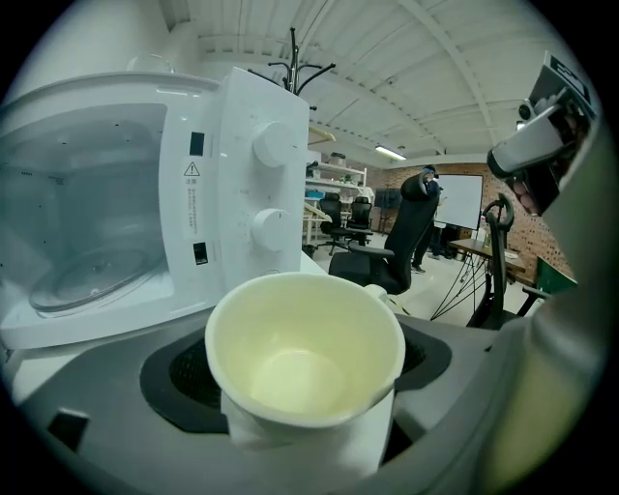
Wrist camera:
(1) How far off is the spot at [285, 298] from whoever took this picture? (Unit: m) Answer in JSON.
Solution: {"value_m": 0.105}
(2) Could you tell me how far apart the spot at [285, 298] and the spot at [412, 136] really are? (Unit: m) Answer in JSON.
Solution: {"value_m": 4.864}
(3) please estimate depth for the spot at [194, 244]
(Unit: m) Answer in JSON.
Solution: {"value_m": 0.118}
